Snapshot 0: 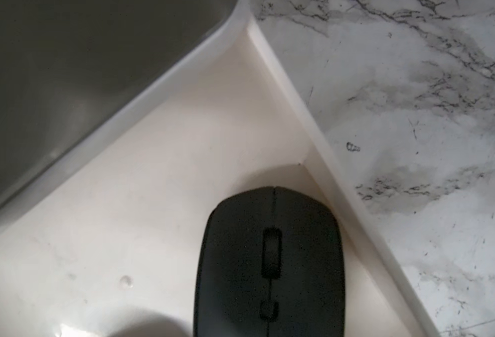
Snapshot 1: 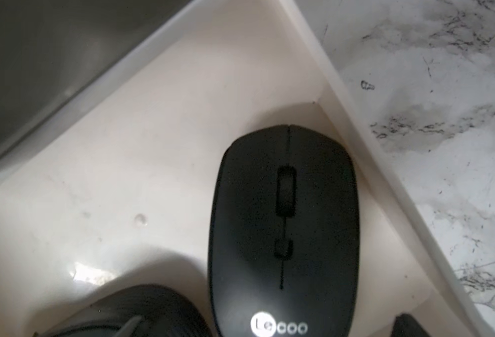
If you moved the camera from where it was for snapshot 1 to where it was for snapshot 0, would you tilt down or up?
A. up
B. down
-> A. up
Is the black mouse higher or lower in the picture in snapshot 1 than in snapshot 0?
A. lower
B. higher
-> B. higher
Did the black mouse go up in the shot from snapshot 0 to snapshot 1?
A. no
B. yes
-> B. yes
